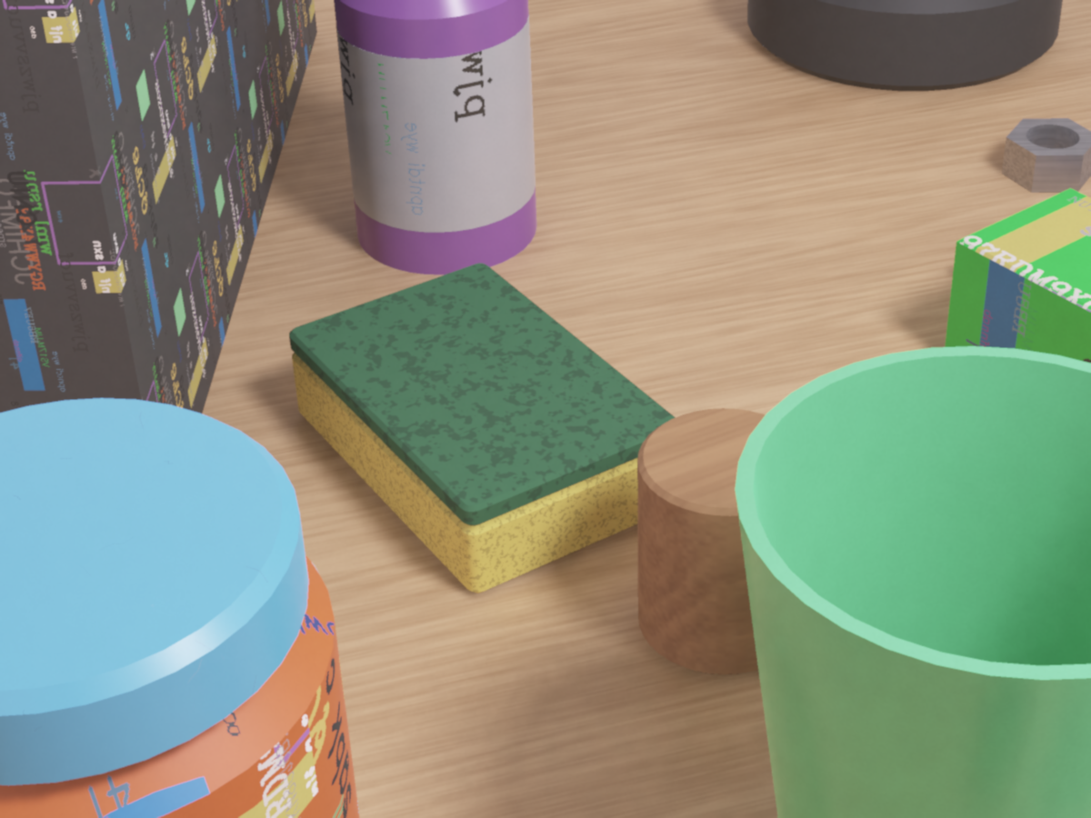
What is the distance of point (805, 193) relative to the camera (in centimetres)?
61.3

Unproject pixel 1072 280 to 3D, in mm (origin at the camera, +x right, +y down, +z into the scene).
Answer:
(136, -33, 491)

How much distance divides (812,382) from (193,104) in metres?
0.23

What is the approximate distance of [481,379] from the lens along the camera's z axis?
48.3 cm

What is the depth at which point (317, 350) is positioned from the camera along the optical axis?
49.6cm

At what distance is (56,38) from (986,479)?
212 millimetres

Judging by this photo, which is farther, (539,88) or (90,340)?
(539,88)

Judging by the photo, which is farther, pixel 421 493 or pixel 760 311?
pixel 760 311

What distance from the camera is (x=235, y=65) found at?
570mm

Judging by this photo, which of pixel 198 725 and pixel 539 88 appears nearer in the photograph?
pixel 198 725

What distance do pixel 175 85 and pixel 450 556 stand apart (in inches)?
5.69

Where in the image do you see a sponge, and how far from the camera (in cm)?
(477, 422), 46.8 cm

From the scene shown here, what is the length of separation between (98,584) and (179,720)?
20mm

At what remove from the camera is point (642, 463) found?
41.8 cm

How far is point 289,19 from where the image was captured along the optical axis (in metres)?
0.67

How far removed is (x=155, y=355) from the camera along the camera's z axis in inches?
18.46

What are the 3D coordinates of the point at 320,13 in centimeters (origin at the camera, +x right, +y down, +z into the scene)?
(-8.8, -15.5, 74.2)

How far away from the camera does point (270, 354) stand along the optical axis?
54.5 cm
